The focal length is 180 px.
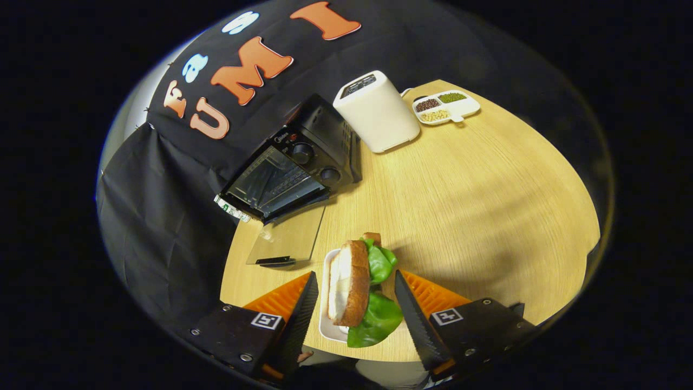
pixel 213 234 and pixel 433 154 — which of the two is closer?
pixel 433 154

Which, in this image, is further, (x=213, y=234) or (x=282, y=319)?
(x=213, y=234)

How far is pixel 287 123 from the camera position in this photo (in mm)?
236

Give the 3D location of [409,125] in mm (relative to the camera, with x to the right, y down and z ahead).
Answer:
(109, -169, 298)

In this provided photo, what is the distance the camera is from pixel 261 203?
45.7 centimetres

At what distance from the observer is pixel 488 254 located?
152 mm

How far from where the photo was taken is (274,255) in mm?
395

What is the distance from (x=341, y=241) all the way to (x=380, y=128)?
0.818 feet

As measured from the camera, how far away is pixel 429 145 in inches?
11.81

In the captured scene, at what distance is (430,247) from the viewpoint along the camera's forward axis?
0.673 ft

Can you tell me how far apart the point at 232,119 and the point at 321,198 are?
73.2 centimetres

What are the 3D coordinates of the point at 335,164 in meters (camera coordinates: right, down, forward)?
(-0.029, -0.074, 0.301)

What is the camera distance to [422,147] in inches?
12.17

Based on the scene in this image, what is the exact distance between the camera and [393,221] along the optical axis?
10.27 inches

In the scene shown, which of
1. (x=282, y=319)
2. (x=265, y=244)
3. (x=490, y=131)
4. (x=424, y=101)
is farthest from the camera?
(x=265, y=244)

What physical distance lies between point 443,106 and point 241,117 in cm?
81.3

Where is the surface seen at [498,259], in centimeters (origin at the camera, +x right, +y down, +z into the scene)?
(16.8, 7.5, 14.1)

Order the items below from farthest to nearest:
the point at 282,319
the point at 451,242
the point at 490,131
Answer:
the point at 490,131 > the point at 451,242 > the point at 282,319

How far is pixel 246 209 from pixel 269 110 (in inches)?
20.31

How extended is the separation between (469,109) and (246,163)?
0.481m

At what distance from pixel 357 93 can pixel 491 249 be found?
0.334 meters

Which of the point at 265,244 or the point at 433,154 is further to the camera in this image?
the point at 265,244

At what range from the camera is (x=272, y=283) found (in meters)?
0.361
